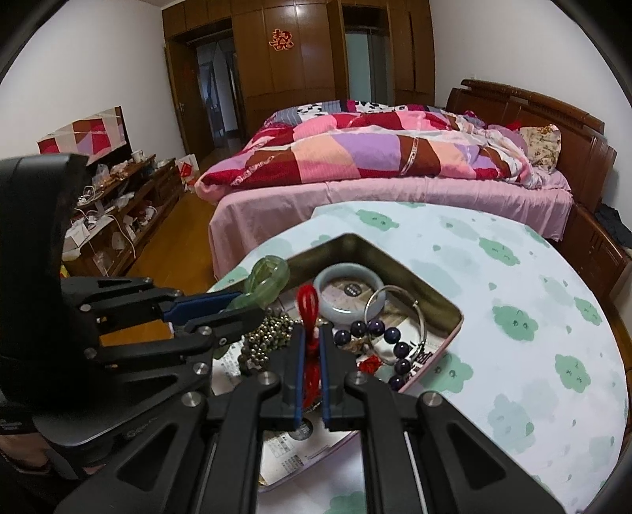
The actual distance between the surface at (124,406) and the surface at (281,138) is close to 116.8 cm.
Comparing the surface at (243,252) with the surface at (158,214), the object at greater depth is the surface at (158,214).
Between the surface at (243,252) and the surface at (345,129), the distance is 66.4 cm.
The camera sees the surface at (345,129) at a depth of 90.0 cm.
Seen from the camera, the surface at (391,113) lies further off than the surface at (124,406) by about 91.8 cm.
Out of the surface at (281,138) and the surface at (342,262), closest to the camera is the surface at (342,262).
